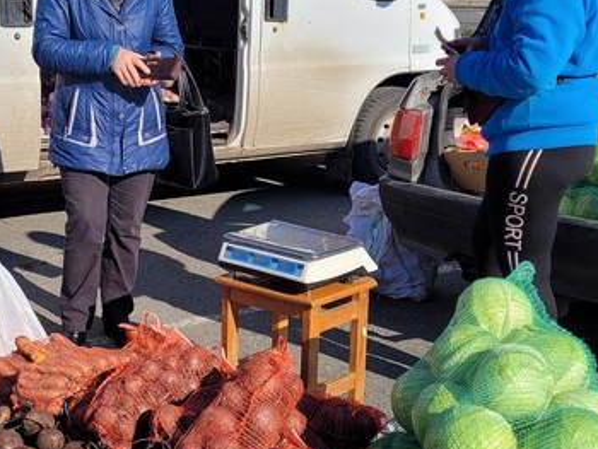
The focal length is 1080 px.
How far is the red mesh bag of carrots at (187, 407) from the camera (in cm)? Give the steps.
Edge pixels: (214, 375), (151, 442)
Real span ≈ 31.0 cm
Span in pixels = √((214 - 151)² + (442 - 375)²) = 92 px
Distance from the camera = focal length × real span / span in pixels = 1080 × 31.0 / 92 = 363.9 cm
